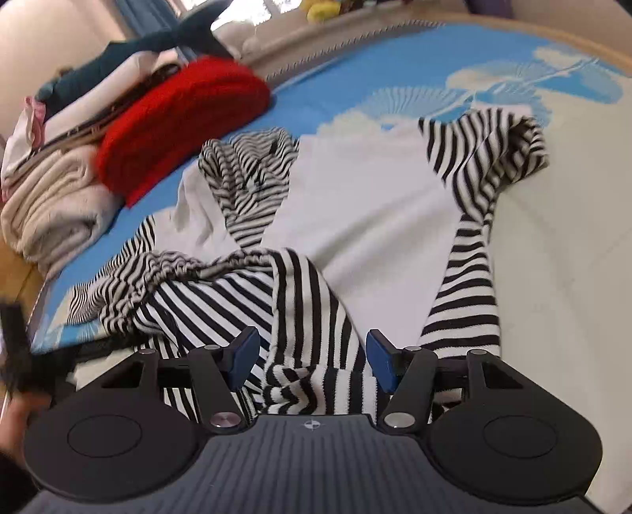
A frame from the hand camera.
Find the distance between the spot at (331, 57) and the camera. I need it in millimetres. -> The spot at (331, 57) has a depth from the camera of 877 millimeters.
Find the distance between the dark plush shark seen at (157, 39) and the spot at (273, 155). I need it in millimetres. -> The actual distance between the dark plush shark seen at (157, 39) and the spot at (273, 155) is close to 702 millimeters.
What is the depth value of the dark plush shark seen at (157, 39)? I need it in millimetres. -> The dark plush shark seen at (157, 39) sits 630 millimeters from the camera.
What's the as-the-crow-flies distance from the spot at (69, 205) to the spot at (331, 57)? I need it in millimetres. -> As the crow flies, the spot at (69, 205) to the spot at (331, 57) is 1028 millimeters.
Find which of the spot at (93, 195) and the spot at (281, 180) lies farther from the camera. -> Between the spot at (93, 195) and the spot at (281, 180), the one lying at greater depth is the spot at (93, 195).
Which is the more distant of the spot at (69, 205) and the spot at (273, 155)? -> Of the spot at (69, 205) and the spot at (273, 155), the camera is farther from the spot at (69, 205).
